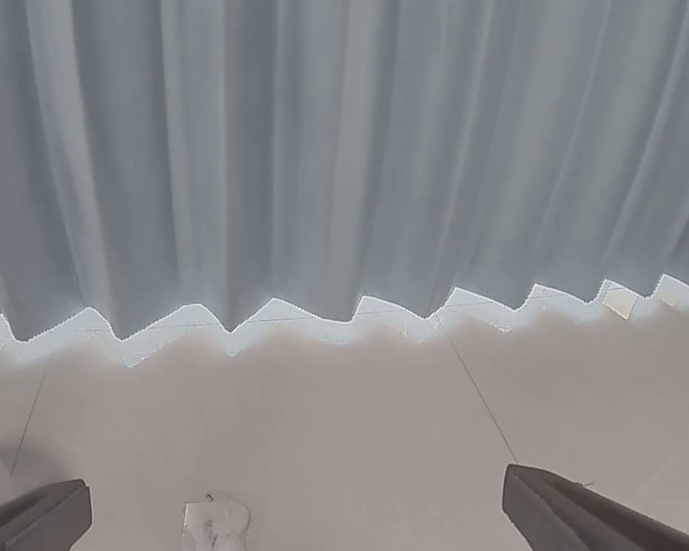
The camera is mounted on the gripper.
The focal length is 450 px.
point (375, 497) range from camera	603 millimeters
point (23, 184) range from camera	616 millimeters
point (449, 447) range from camera	682 millimeters
point (265, 216) range from camera	767 millimeters
point (125, 493) range from camera	564 millimeters
point (686, 288) range from camera	1093 millimeters
point (125, 493) distance from point (265, 319)	435 millimeters
point (265, 319) depth (from camera)	904 millimeters
